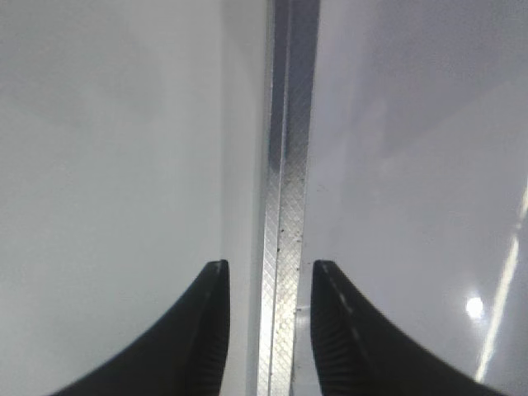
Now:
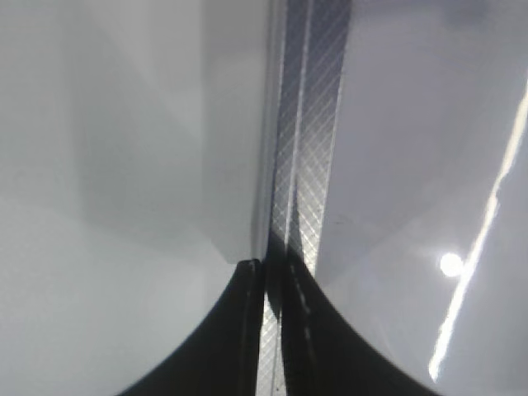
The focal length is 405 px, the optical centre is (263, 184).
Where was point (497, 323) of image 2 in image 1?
[472, 287]
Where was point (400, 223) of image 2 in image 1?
[381, 192]
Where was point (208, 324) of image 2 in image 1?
on the gripper
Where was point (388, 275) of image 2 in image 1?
[375, 236]
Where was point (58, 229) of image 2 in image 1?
[132, 188]
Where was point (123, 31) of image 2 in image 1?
[186, 49]
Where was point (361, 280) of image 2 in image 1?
[354, 240]
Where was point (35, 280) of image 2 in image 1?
[111, 229]
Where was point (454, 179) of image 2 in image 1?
[420, 157]
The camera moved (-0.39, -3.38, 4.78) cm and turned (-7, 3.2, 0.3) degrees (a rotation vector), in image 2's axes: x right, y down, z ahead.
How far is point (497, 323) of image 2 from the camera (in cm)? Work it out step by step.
Same point in image 1: (472, 287)
Lens distortion: small
Without the rotation = (472, 287) rotated by (7, -3.2, -0.3) degrees = (440, 233)
Disparity in y = 233 − 323 = -90 px
Pixels from centre = 233 − 184 = 49 px
Depth = (focal length × move down − pixels from centre × move ahead) / disparity = (405 × (-3.38) − 49 × 4.78) / (-90) = (-1368.9 − 234.22) / (-90) = -1603.12 / (-90) = 17.8 cm
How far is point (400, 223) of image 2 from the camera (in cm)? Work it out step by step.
Same point in image 1: (381, 192)
Lens distortion: small
Without the rotation = (381, 192) rotated by (7, -3.2, -0.3) degrees = (357, 142)
Disparity in y = 142 − 223 = -81 px
Pixels from centre = 142 − 184 = -42 px
Depth = (focal length × move down − pixels from centre × move ahead) / disparity = (405 × (-3.38) − (-42) × 4.78) / (-81) = (-1368.9 − (-200.76)) / (-81) = -1168.14 / (-81) = 14.4 cm
